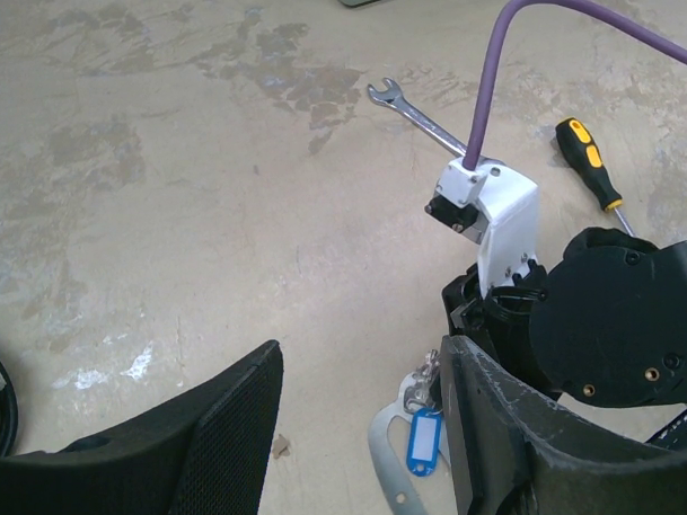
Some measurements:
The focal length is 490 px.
Say whether the point at (457, 69) is located less than 1000 mm from the camera that shot this.
Yes
What is the distance between the point at (477, 387) and the point at (201, 471), measured point to point? Give it in millimeters. Just the number.
58
Which is the more distant of the point at (302, 362) and the point at (201, 471)?
point at (302, 362)
Now find how far the point at (592, 251) is from the point at (27, 228). Give it in millimeters. Just the number.
436
Report the depth value at the point at (592, 251). Give it in millimeters. Just the number.
163
